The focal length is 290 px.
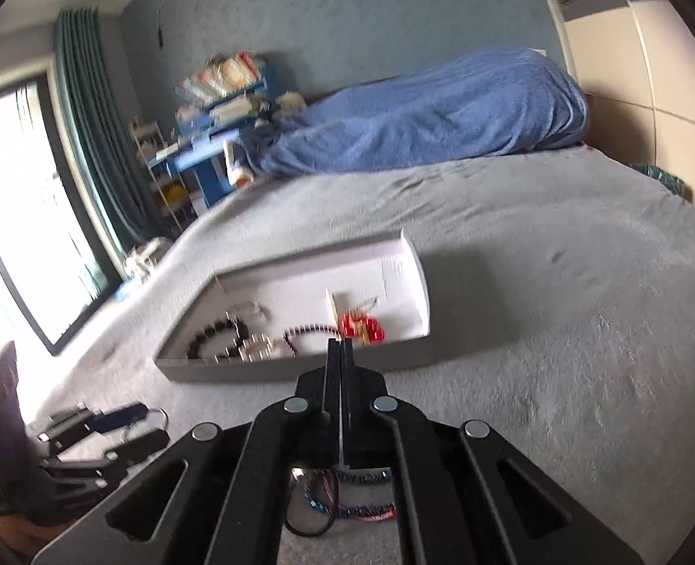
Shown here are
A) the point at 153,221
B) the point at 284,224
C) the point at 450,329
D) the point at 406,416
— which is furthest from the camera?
the point at 153,221

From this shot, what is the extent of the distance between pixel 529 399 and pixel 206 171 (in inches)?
85.46

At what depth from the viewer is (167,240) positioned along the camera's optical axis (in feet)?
5.18

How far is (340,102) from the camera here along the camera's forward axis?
109.2 cm

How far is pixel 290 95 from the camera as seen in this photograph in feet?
4.73

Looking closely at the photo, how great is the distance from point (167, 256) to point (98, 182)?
1.47 meters

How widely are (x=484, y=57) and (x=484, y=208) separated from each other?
0.92 meters

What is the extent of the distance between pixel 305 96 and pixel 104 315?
193.7 centimetres

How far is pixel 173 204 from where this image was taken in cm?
192.4

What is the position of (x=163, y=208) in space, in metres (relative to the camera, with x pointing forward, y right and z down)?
(1.880, -1.435, -0.577)

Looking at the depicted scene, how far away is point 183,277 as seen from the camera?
0.52 m

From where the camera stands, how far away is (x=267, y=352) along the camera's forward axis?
0.28 metres

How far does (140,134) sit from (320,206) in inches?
79.00

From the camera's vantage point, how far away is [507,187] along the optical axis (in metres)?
0.51

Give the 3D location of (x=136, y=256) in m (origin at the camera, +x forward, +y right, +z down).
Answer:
(1.485, -1.345, -0.163)

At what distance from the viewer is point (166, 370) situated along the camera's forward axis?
0.855 feet

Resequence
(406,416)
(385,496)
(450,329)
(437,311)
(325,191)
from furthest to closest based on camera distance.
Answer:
(325,191) > (437,311) > (450,329) > (385,496) > (406,416)

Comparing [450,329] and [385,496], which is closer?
[385,496]

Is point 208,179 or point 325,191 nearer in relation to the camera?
point 325,191

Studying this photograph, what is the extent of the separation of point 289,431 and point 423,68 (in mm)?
1862

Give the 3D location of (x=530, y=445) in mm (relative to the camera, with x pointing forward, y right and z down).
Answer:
(139, 121, 106)

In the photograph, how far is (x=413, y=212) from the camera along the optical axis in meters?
0.50
